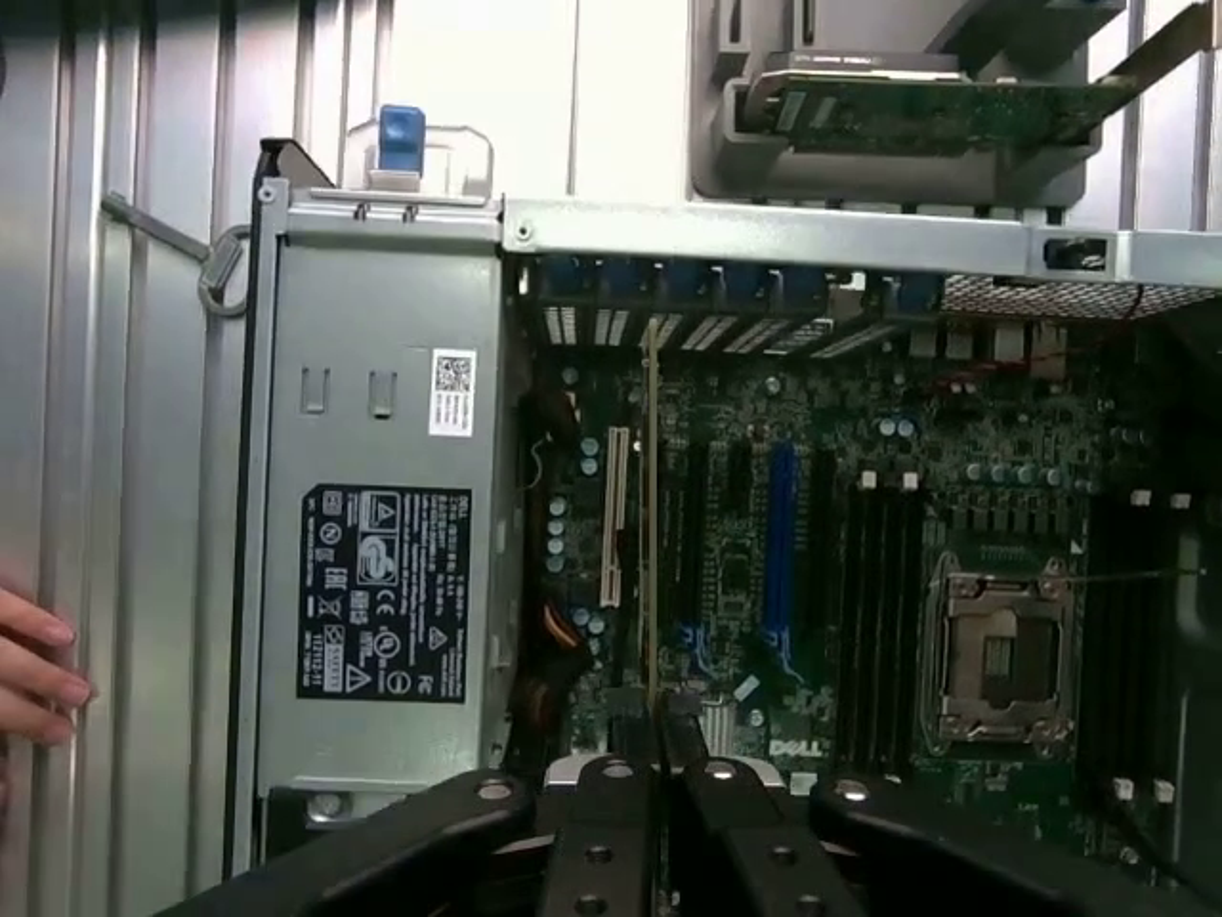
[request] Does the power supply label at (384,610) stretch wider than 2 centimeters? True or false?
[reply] True
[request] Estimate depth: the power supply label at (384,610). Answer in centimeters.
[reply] I'd estimate 22.3 centimeters.
